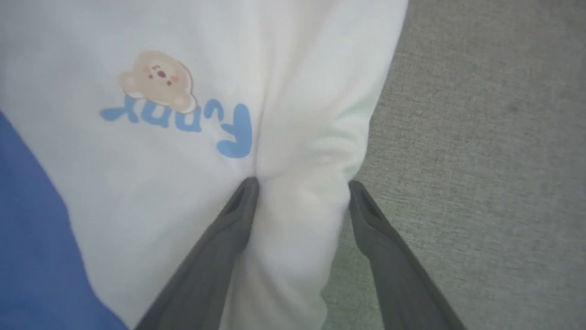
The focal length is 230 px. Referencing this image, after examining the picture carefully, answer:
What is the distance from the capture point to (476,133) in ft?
0.332

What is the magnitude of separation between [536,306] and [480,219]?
0.047 metres

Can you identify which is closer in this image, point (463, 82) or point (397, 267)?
point (397, 267)

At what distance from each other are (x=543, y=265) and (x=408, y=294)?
8.9cm

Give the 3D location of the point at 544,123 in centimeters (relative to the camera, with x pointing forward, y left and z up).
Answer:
(9.8, -11.5, 1.9)

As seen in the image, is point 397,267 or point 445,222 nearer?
point 397,267

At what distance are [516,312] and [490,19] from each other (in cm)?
13.5

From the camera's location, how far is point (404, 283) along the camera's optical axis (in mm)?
62

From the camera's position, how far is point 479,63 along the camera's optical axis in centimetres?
10.1

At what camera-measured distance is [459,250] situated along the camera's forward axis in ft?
0.325

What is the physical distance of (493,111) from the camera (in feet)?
0.329

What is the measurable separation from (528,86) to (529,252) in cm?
7.6

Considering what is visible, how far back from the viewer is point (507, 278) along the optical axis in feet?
0.319

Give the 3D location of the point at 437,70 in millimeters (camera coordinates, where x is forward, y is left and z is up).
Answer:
(102, -66, 43)

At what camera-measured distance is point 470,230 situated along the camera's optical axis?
0.099 m

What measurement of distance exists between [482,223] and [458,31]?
0.291ft

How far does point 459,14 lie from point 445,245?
10.7cm

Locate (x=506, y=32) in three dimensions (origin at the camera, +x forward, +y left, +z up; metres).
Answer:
(0.100, -0.099, 0.062)

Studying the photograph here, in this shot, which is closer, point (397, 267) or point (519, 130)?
point (397, 267)

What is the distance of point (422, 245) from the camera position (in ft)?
0.328

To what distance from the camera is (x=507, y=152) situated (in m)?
0.100
